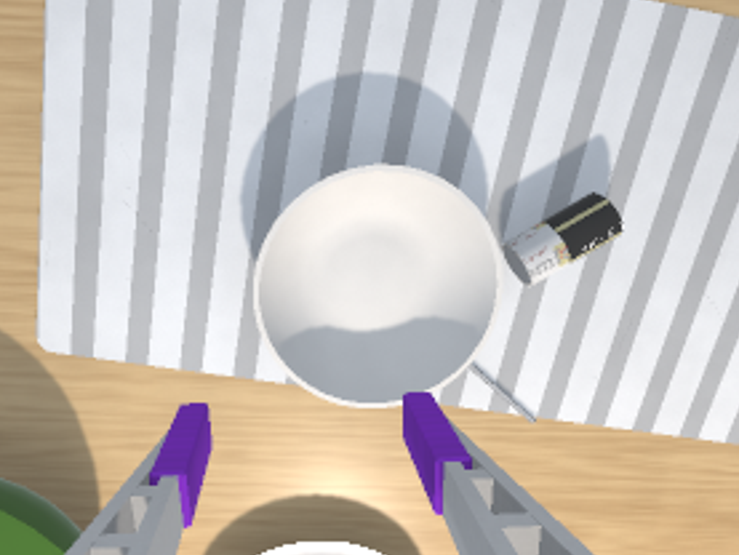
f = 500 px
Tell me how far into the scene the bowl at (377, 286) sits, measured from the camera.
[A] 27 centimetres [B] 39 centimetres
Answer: [A] 27 centimetres
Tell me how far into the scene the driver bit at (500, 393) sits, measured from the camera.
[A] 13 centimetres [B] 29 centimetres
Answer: [B] 29 centimetres
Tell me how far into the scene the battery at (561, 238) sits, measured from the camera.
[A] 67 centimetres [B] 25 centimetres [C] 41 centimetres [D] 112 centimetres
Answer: [B] 25 centimetres
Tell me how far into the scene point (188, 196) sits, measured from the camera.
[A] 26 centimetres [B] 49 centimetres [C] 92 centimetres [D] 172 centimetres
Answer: [A] 26 centimetres
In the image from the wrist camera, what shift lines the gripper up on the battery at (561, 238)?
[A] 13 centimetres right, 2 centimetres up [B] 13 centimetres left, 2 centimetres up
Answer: [A] 13 centimetres right, 2 centimetres up
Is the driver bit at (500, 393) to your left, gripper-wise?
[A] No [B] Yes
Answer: [A] No
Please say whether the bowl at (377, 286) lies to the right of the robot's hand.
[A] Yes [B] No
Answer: [A] Yes
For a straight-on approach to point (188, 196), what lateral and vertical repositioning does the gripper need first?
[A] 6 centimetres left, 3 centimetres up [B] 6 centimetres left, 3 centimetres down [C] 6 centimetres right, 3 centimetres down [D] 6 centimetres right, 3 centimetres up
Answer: [A] 6 centimetres left, 3 centimetres up
